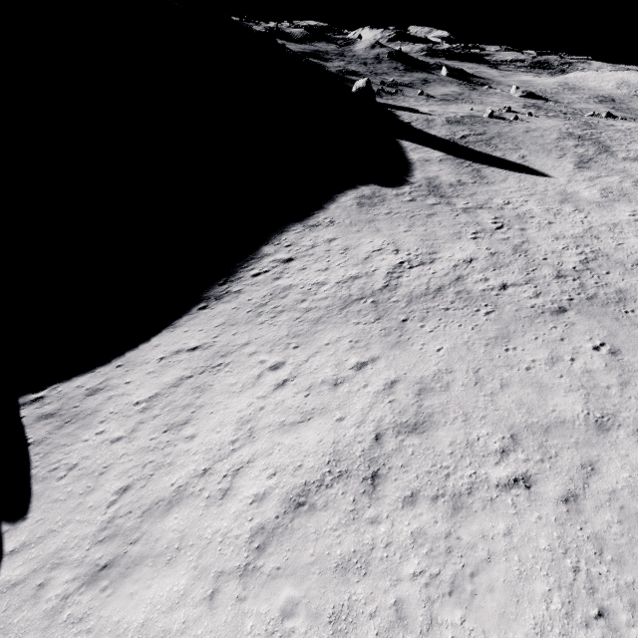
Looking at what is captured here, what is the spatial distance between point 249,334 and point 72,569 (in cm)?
938

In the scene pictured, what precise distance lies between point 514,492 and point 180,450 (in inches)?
393

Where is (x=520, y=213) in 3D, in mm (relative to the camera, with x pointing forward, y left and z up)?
(26219, -16592, 8644)

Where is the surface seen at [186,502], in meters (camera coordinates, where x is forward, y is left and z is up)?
(9.08, 3.76, -5.23)

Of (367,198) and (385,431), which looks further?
(367,198)

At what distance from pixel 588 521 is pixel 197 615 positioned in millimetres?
9605

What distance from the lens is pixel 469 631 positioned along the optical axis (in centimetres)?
656

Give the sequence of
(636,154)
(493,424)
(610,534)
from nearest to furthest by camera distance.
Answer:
1. (610,534)
2. (493,424)
3. (636,154)

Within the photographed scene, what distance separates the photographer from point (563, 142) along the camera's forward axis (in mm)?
42469

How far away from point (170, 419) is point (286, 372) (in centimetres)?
449

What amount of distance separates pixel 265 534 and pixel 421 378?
290 inches

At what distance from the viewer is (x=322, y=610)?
22.9 ft

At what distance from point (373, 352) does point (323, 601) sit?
8338 mm

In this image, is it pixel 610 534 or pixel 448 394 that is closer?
pixel 610 534

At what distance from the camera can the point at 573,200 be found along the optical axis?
28.6 m

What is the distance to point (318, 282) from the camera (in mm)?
18047

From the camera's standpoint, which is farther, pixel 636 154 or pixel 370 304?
pixel 636 154

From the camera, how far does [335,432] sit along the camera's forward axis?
10594 mm

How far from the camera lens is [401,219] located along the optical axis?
24.4 meters

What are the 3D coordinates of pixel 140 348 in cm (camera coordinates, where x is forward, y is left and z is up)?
(1429, 802, -132)

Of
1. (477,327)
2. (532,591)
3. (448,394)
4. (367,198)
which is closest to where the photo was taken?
(532,591)

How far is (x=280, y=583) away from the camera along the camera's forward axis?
7.43 meters

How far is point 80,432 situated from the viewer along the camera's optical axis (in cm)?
1096
